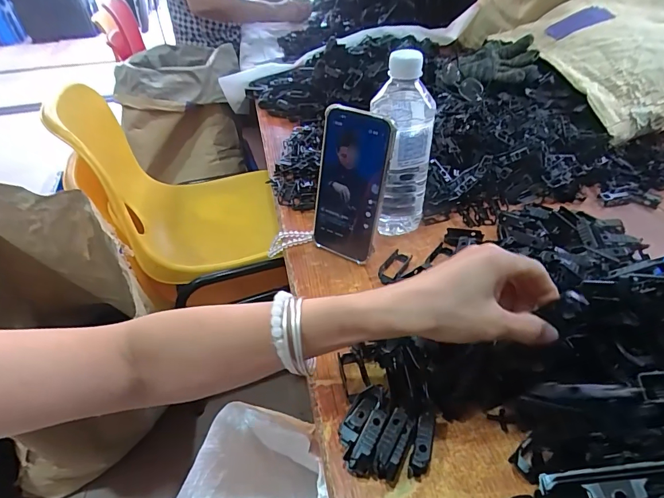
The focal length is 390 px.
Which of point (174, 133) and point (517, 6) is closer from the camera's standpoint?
point (517, 6)

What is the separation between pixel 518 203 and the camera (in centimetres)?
54.4

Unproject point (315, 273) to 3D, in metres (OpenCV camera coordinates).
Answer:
(-0.020, 0.030, 0.472)

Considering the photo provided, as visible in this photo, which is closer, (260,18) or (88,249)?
(88,249)

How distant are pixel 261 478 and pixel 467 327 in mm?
294

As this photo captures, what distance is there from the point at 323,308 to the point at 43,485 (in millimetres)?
864

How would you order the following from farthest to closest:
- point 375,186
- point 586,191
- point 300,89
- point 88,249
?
point 300,89, point 88,249, point 586,191, point 375,186

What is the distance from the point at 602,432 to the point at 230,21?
141.2 centimetres

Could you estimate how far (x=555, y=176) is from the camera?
542 mm

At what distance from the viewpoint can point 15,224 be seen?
1.892 feet

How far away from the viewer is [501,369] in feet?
1.06

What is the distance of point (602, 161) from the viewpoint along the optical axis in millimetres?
571

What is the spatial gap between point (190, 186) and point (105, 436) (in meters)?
0.54

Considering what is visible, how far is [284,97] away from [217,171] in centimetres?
41.7

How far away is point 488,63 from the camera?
736 millimetres

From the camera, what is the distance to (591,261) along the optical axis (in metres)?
0.35

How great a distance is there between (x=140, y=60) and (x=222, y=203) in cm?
49.4

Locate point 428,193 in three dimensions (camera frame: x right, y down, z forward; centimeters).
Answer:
(12.8, -7.3, 52.1)

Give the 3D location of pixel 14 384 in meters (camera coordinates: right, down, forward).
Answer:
(-0.187, 0.079, 0.232)

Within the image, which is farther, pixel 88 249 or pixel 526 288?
pixel 88 249

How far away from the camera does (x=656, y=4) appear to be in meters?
0.65

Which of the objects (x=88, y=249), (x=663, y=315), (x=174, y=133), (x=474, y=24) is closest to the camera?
(x=663, y=315)

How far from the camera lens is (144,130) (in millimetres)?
1018
